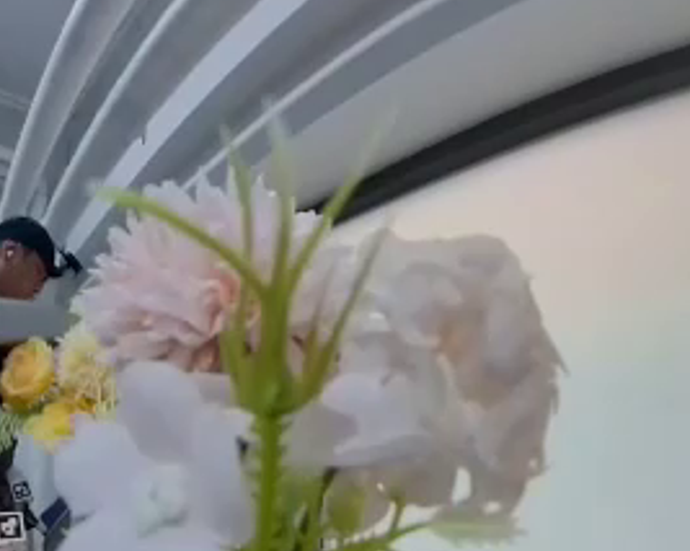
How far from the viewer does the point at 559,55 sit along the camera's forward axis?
2.594 feet

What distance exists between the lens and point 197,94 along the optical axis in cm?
109.8

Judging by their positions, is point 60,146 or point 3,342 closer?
point 3,342

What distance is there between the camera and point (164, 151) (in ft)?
4.216

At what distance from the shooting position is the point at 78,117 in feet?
3.789

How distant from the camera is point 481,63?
2.675 ft

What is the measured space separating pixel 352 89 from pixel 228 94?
431 mm

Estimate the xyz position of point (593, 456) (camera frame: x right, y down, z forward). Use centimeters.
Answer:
(53.0, 34.2, 71.0)

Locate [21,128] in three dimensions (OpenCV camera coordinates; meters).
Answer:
(-2.053, -1.105, 2.059)

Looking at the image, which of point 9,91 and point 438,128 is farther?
point 9,91

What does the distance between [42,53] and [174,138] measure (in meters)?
1.613

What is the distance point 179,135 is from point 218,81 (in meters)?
0.264

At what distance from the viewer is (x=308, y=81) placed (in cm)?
102.4

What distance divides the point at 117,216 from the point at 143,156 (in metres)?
0.434

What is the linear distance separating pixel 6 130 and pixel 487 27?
275.9cm

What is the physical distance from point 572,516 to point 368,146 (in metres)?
0.963

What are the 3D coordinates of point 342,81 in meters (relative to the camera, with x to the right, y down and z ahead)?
(0.005, -0.462, 0.929)

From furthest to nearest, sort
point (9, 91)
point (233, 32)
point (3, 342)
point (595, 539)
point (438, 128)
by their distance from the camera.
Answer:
point (9, 91)
point (438, 128)
point (233, 32)
point (595, 539)
point (3, 342)

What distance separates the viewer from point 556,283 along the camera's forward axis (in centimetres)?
86.7

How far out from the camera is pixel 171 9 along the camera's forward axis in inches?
32.06

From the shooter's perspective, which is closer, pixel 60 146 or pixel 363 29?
pixel 363 29

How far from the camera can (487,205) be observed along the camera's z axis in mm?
1022

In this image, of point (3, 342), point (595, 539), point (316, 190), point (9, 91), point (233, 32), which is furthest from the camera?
point (9, 91)
